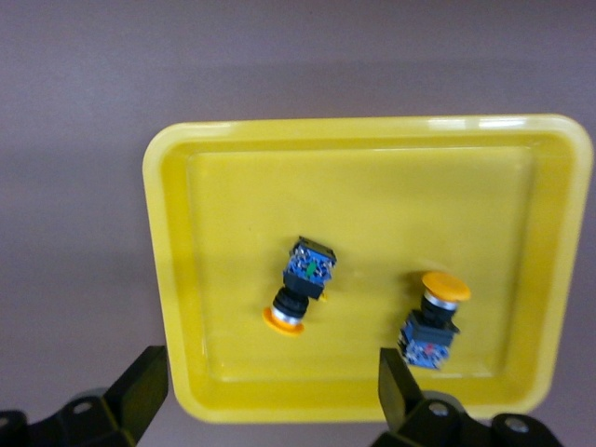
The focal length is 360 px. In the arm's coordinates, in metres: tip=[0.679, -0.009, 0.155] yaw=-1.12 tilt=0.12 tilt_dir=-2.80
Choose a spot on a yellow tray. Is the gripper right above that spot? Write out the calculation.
Yellow tray: at (472, 197)
Going straight down, the gripper lands at: (287, 257)
Error right in the picture ≈ 0.156 m
Error up in the picture ≈ 0.046 m
Picture right, in the arm's axes = (cos(yaw), sin(yaw)) = (cos(-1.12), sin(-1.12)) = (0.436, -0.900)
Picture up, in the arm's axes = (-sin(yaw), cos(yaw)) = (0.900, 0.436)
Move = error right · picture right + error up · picture up = 0.156 · (0.436, -0.900) + 0.046 · (0.900, 0.436) = (0.109, -0.120) m
New position = tip + move = (0.679, -0.009) + (0.109, -0.120) = (0.788, -0.129) m
Distance to move = √(0.109² + (-0.120)²) = 0.162 m
Lined up (within 0.02 m)? 0.162 ≥ 0.02, so no
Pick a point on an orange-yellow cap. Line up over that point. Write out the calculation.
Orange-yellow cap: at (443, 286)
Going straight down, the gripper lands at: (287, 257)
Error right in the picture ≈ 0.129 m
Error up in the picture ≈ -0.025 m
Picture right, in the arm's axes = (cos(yaw), sin(yaw)) = (cos(-1.12), sin(-1.12)) = (0.436, -0.900)
Picture up, in the arm's axes = (-sin(yaw), cos(yaw)) = (0.900, 0.436)
Move = error right · picture right + error up · picture up = 0.129 · (0.436, -0.900) + (-0.025) · (0.900, 0.436) = (0.034, -0.127) m
New position = tip + move = (0.679, -0.009) + (0.034, -0.127) = (0.713, -0.136) m
Distance to move = √(0.034² + (-0.127)²) = 0.131 m
Lined up to begin with (within 0.02 m)? 0.131 ≥ 0.02, so no
